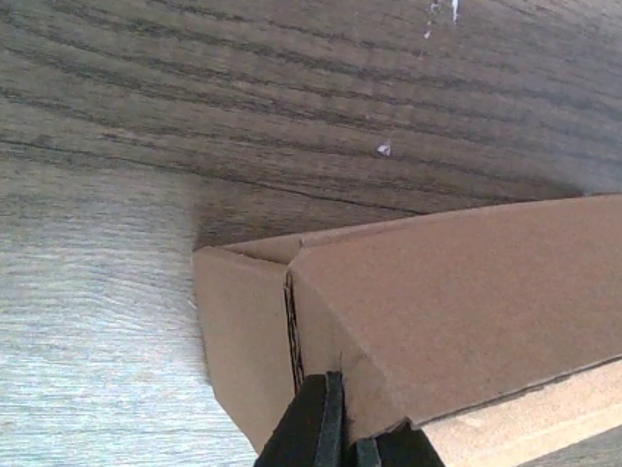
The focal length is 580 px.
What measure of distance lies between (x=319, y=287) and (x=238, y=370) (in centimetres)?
6.5

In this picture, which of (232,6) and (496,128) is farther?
(496,128)

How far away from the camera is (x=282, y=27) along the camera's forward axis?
19.1 cm

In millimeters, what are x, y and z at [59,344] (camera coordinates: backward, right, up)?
(-180, -76, -33)

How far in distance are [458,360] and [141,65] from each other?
0.140 metres

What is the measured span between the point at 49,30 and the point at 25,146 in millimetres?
34

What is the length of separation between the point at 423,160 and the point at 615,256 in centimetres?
11.6

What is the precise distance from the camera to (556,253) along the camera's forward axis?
4.32 inches

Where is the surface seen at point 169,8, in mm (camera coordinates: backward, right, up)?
(-176, -44, 70)

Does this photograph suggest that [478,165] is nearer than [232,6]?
No

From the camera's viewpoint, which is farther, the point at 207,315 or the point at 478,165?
the point at 478,165

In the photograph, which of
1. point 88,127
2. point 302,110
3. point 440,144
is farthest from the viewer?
point 440,144

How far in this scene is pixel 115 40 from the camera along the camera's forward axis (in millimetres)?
172

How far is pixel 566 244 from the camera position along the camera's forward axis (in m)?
0.114

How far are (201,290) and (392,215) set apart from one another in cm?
8.0

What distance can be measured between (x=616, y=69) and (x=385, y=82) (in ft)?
0.416

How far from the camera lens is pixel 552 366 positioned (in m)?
0.078

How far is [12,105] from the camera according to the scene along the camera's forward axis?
16.4cm

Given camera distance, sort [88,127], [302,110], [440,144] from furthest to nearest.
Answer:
[440,144] > [302,110] > [88,127]

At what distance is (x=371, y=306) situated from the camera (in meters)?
0.089

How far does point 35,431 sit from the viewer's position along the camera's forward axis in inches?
7.14

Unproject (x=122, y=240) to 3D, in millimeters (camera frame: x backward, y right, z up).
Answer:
(-182, -58, -2)

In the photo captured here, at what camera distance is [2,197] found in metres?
0.167
